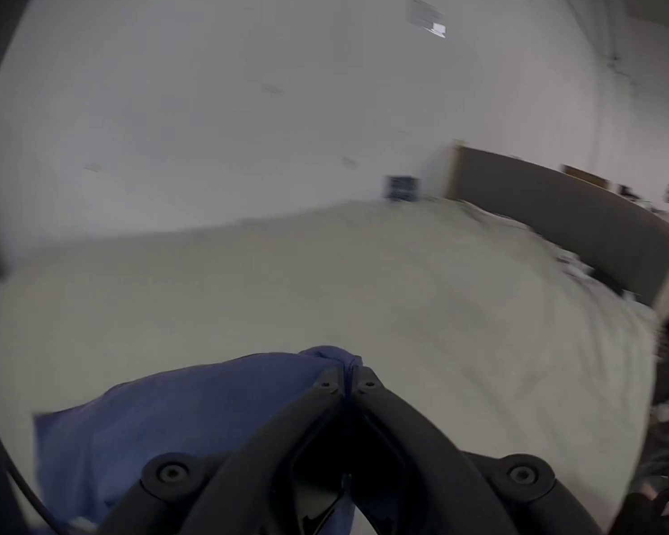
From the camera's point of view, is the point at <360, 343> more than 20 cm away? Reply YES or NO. YES
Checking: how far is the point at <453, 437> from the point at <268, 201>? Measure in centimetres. 89.8 cm
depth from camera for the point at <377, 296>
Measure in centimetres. 43.4 cm
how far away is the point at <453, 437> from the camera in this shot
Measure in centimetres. 21.9 cm
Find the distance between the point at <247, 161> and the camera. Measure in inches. 31.6 in
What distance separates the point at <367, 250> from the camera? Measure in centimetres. 57.8 cm
